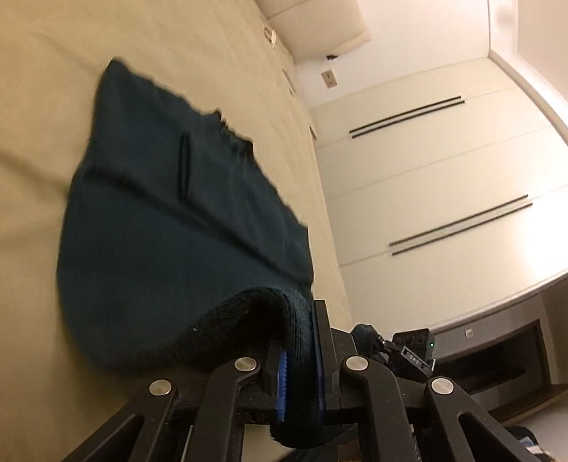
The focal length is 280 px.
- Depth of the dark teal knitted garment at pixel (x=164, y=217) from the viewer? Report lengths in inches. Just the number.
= 9.8
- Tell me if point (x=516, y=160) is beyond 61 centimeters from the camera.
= yes
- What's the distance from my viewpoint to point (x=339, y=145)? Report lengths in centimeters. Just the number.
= 211.0
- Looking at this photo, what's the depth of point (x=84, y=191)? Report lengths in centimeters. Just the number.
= 17.2
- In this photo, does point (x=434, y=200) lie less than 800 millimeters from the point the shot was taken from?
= no
